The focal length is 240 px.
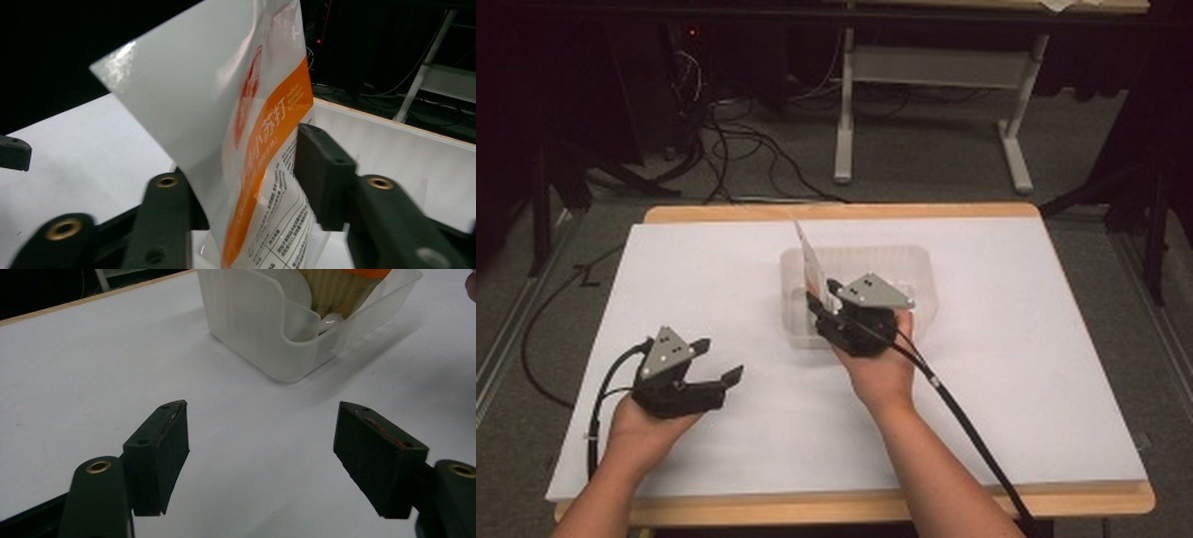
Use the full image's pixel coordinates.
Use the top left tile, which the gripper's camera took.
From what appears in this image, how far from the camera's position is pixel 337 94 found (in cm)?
180.1

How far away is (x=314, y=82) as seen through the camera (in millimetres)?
1877

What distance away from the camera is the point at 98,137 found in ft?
1.056

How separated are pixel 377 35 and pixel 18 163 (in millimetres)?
1474

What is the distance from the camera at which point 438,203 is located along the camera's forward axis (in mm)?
178

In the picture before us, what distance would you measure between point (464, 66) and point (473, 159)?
5.416ft

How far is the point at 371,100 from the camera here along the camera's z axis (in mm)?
1765

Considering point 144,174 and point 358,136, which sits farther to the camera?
point 144,174

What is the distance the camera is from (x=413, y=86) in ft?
4.308

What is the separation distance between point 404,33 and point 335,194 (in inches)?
74.57

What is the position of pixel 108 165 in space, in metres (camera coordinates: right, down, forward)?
(-0.148, 0.036, 0.279)

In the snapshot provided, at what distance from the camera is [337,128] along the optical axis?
20.1 cm

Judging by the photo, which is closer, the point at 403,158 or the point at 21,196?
the point at 403,158

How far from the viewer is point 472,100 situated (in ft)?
4.000

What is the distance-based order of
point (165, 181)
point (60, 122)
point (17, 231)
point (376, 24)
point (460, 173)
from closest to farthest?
1. point (165, 181)
2. point (460, 173)
3. point (17, 231)
4. point (60, 122)
5. point (376, 24)

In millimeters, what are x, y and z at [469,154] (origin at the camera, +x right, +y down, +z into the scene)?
(153, 13, 161)

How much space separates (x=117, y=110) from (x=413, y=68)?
5.948 ft
